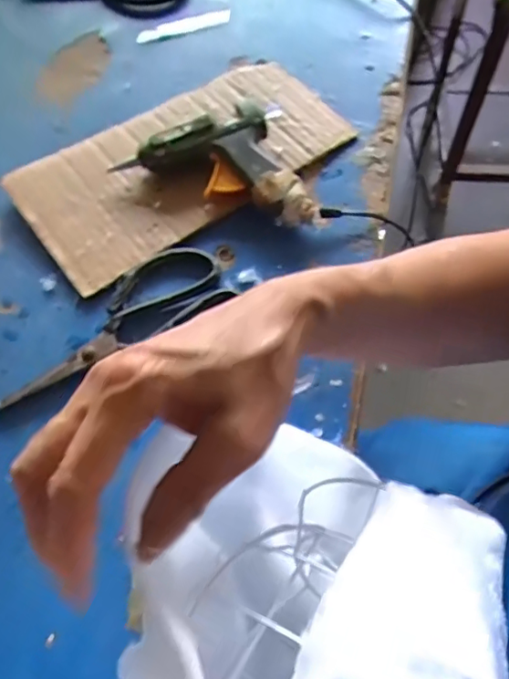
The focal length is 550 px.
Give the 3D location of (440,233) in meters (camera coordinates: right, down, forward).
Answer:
(0.438, -0.251, 1.287)

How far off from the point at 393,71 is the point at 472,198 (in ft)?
2.640

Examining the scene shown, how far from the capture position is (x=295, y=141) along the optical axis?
47.8cm

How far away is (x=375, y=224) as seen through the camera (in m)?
0.440

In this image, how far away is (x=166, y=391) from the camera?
0.190 m

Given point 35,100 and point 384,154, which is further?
point 35,100

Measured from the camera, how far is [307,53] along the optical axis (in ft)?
1.779

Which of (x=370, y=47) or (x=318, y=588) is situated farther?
(x=370, y=47)

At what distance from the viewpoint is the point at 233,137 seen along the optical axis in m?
0.447

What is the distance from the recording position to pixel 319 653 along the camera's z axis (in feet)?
0.572

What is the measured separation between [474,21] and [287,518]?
1587mm

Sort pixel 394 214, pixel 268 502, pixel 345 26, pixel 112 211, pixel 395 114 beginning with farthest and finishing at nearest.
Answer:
pixel 394 214 > pixel 345 26 > pixel 395 114 > pixel 112 211 > pixel 268 502

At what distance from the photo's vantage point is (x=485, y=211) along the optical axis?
4.131 feet

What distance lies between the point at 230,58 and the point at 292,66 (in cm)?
6.1

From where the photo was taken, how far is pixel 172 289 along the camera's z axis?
1.342 feet

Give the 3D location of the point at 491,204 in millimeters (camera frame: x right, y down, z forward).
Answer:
(539, -306, 1240)

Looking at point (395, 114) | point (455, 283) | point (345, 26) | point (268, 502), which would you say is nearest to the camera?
point (455, 283)

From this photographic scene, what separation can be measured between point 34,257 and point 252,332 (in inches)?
11.32

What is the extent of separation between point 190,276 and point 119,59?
0.904 feet

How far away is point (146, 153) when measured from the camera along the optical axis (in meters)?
0.447

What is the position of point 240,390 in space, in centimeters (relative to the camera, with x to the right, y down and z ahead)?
(-0.5, 1.8, 19.7)

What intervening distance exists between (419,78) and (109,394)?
1.465 m

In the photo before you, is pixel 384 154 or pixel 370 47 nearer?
pixel 384 154
